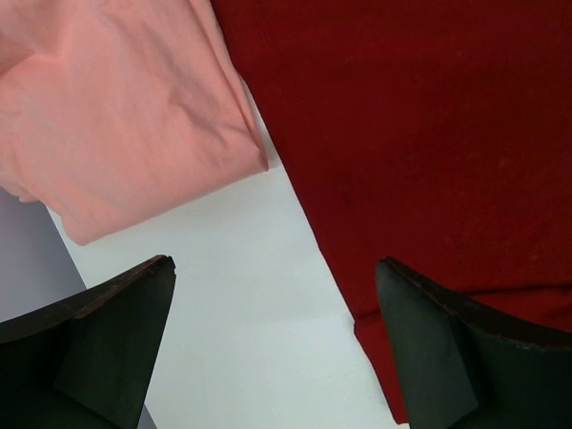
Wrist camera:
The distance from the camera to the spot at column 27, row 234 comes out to 36.8 centimeters.
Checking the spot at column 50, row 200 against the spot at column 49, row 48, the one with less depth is the spot at column 49, row 48.
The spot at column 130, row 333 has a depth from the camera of 11.0 centimeters.
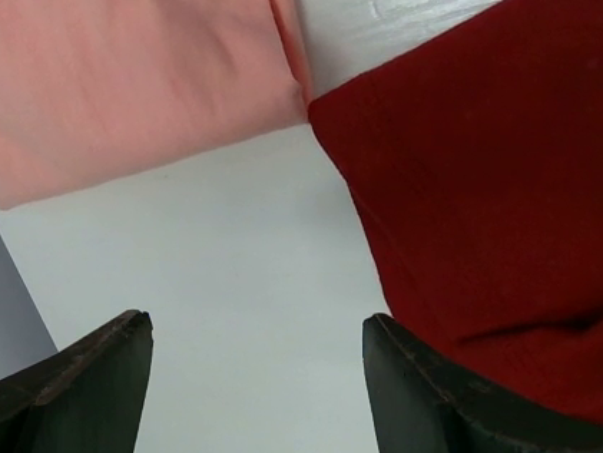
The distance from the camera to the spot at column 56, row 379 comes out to 9.3 centimeters.
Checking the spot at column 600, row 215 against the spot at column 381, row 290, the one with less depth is the spot at column 600, row 215.
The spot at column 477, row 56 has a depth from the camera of 16.0 centimeters.
